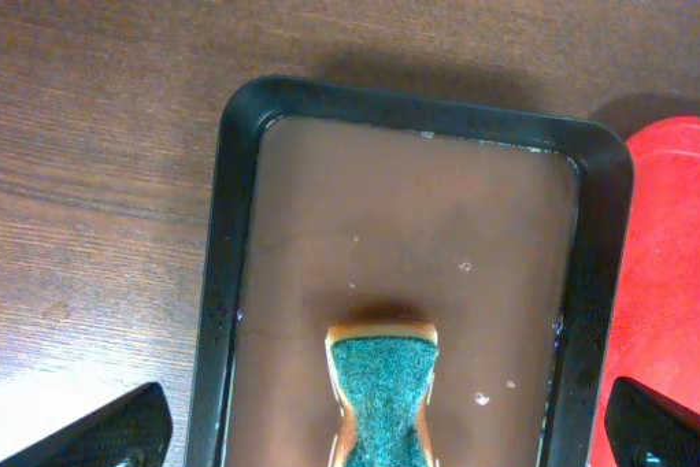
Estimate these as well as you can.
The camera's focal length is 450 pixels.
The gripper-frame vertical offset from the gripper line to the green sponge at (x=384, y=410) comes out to 0.09 m down.
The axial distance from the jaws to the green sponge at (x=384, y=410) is 0.08 m.
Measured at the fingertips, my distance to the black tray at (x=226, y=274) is 0.14 m.
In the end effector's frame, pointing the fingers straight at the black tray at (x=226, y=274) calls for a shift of 0.08 m left and 0.03 m down.
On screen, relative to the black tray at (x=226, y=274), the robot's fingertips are lower.
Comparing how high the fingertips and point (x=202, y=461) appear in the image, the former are higher.
